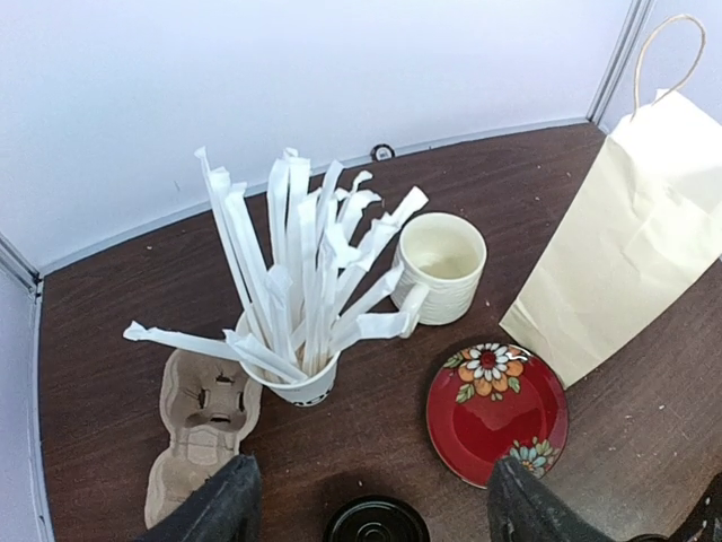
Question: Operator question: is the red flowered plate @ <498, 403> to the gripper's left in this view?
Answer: No

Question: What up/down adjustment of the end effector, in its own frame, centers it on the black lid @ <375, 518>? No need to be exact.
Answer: Down: 21 centimetres

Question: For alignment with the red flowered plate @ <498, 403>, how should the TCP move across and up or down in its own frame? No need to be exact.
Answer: Right: 13 centimetres; down: 18 centimetres

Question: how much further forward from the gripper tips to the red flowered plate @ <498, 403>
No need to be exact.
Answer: 22 centimetres

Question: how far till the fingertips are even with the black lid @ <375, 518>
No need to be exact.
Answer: 11 centimetres

